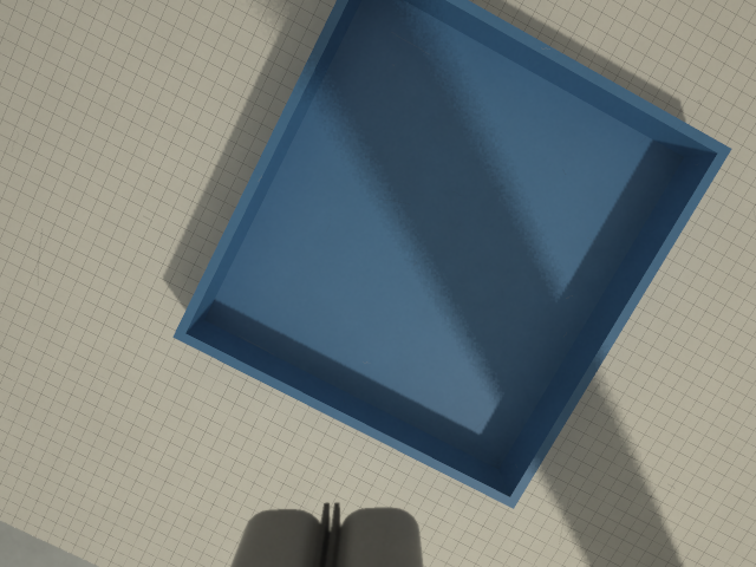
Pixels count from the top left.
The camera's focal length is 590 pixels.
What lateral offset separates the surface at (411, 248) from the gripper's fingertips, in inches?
right by 1.0 inches
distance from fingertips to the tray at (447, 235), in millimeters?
approx. 250 millimeters
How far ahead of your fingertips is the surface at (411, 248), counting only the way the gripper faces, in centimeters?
approx. 24.4 centimeters
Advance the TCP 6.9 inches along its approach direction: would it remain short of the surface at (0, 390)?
yes
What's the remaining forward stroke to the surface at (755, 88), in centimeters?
approx. 25.0 centimeters
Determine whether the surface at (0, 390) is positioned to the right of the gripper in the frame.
no
